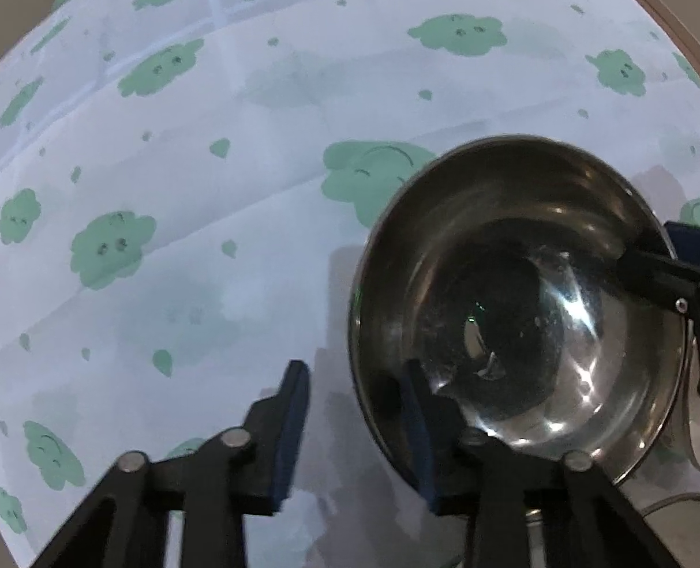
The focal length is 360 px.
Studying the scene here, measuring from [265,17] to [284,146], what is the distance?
119 millimetres

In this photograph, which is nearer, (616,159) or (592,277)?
(592,277)

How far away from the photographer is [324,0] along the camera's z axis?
0.187 meters

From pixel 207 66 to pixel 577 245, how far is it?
0.227 meters

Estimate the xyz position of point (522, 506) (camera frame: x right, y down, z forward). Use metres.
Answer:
(0.033, 0.043, 0.052)

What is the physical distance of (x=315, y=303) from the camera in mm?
155

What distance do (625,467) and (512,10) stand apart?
28.3 centimetres

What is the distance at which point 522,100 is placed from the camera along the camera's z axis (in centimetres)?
16.6

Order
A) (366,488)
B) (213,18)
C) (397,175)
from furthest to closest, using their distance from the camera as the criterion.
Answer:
(213,18), (397,175), (366,488)

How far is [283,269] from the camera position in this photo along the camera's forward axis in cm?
15.7

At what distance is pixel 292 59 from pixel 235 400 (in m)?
0.190

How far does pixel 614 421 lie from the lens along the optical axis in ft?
0.312

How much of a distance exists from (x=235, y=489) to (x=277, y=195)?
0.132 metres

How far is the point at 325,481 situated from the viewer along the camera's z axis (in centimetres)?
14.2

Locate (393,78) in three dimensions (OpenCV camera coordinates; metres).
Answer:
(0.024, -0.114, 0.171)

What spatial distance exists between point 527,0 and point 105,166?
326mm

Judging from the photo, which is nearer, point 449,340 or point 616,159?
point 449,340

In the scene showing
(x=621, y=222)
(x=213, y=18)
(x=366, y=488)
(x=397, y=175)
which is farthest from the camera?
(x=213, y=18)

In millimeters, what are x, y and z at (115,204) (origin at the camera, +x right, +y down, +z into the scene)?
(-136, -45, 168)

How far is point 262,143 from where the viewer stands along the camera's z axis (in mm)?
168

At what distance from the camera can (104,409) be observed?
5.95 inches

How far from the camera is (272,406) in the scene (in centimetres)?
9.1

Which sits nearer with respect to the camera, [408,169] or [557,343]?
[557,343]
